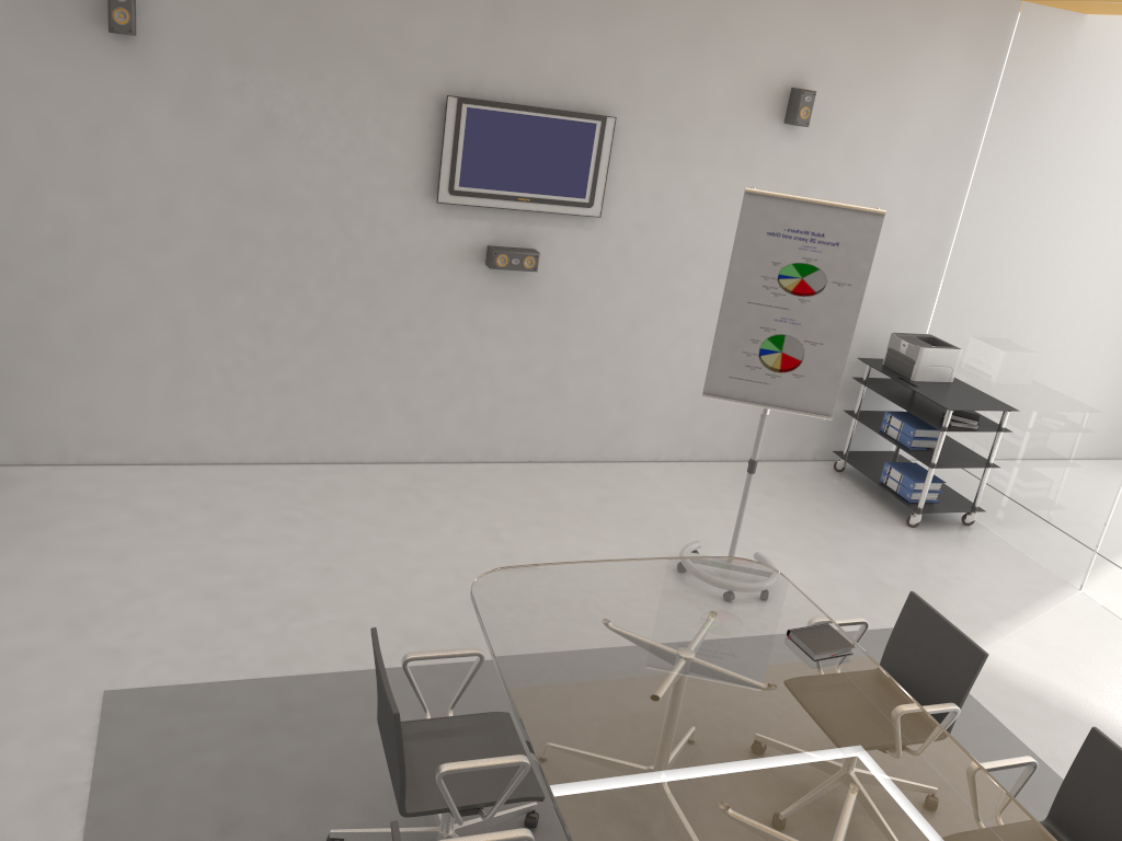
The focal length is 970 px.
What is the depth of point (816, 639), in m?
3.476
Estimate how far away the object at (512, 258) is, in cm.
580.8
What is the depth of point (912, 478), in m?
6.494
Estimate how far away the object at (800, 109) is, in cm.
602.8
